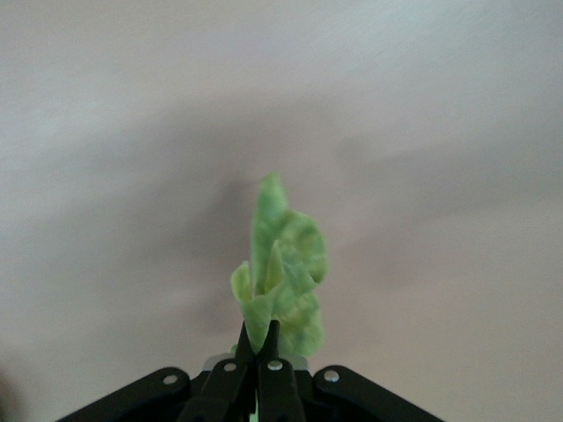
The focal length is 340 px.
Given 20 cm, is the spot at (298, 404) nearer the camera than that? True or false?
True.

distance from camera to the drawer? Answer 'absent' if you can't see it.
absent

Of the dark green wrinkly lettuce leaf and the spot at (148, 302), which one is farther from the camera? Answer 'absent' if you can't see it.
The spot at (148, 302).

